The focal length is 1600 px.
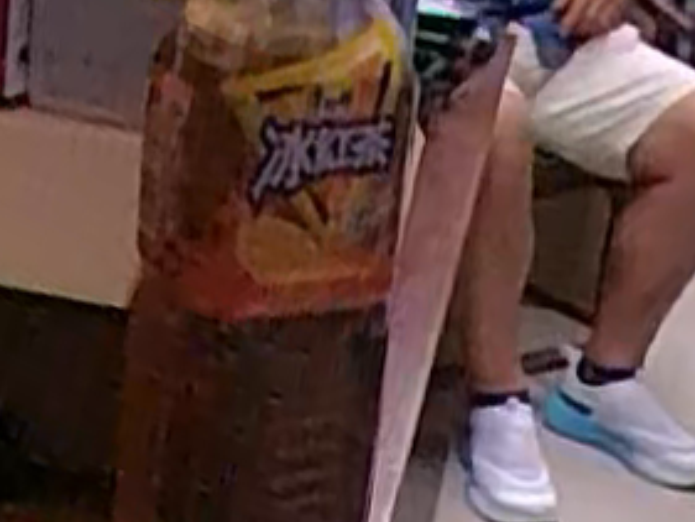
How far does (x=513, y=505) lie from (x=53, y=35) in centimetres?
174.0

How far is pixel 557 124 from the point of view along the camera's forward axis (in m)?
2.500

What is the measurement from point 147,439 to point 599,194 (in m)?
1.873

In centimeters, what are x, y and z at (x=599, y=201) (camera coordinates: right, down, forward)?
(39.5, -9.3, 253.5)

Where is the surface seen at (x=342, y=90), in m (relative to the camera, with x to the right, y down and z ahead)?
(-0.002, -0.066, 0.614)

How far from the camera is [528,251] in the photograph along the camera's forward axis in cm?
285.4

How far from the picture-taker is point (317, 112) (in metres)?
0.602

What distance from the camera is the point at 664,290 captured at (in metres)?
2.663

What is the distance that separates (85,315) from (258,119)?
165 mm

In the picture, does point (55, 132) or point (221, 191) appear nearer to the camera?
point (221, 191)

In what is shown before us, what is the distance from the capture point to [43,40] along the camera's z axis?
0.753 meters

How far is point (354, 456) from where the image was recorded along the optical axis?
663 mm

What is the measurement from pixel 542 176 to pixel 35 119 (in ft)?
6.355

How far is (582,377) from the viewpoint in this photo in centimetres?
268.1

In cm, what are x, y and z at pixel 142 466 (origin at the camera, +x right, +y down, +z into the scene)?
(-9.5, 9.5, 73.4)

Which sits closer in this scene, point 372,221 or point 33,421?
point 372,221

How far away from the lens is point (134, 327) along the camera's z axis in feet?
2.302

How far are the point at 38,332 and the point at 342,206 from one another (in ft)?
0.610

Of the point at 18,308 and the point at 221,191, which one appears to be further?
the point at 18,308

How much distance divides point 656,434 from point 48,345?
195.4 cm

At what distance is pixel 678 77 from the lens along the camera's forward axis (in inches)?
90.28

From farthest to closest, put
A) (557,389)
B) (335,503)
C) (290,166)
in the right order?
(557,389) > (335,503) > (290,166)

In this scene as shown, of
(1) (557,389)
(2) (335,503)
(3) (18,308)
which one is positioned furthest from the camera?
(1) (557,389)
